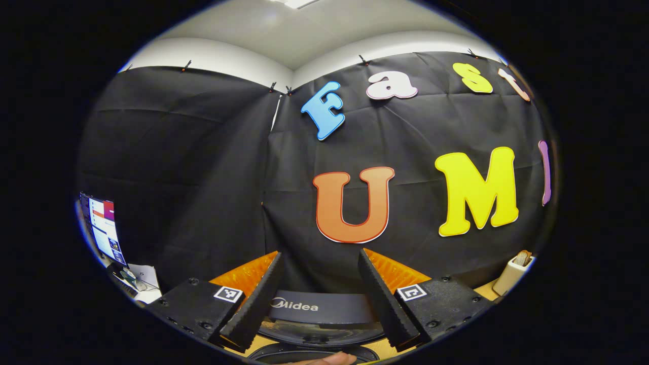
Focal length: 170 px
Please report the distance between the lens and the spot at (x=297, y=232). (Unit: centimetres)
It's roughly 56.5 cm from the lens.

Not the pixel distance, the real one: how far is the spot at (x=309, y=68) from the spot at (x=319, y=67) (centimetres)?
Estimated: 11.2 cm.

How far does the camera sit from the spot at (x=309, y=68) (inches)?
It's about 40.7 in away.

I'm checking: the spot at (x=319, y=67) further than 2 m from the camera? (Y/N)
N

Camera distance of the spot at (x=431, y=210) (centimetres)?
Depth: 37.3 cm.

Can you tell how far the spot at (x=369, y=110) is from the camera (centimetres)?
It's roughly 54.8 cm from the lens.

